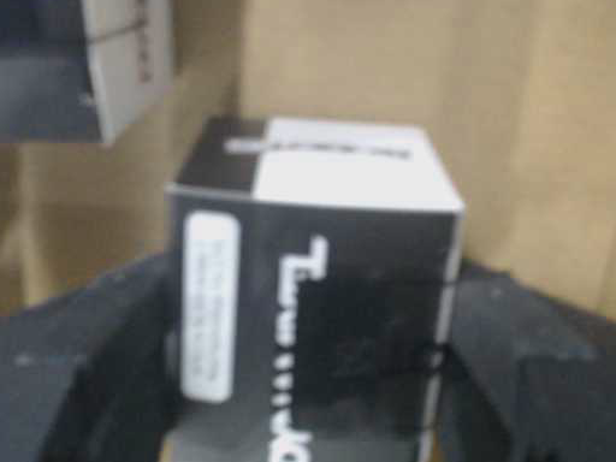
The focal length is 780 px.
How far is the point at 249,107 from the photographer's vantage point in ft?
0.586

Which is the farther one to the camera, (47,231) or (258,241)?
(47,231)

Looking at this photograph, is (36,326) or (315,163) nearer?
(36,326)

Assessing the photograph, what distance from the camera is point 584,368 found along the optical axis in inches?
3.66

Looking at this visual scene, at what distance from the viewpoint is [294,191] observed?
12.5cm

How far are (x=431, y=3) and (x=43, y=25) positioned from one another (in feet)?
0.275

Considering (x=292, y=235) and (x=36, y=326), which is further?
(x=292, y=235)

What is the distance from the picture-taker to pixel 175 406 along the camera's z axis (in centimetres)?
13.7

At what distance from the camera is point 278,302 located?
0.129 meters

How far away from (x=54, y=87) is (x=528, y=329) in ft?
0.268

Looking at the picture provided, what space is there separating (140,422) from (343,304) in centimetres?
3.9

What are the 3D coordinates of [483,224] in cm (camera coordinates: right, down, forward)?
(4.1, -0.2, 18.6)

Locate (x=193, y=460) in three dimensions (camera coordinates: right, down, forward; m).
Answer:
(-0.021, 0.042, 0.140)

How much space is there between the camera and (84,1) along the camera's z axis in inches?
4.75

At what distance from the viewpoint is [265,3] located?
0.170 metres

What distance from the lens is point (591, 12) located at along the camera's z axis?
16.8cm

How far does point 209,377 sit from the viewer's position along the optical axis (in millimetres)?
134

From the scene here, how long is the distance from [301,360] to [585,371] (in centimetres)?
5.3

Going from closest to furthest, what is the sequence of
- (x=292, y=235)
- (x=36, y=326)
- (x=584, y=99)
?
(x=36, y=326), (x=292, y=235), (x=584, y=99)

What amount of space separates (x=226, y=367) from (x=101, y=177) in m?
0.074

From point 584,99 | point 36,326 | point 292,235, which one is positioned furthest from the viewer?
point 584,99

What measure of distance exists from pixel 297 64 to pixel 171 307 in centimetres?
6.9

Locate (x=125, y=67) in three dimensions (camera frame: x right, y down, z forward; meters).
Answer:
(-0.033, -0.029, 0.140)
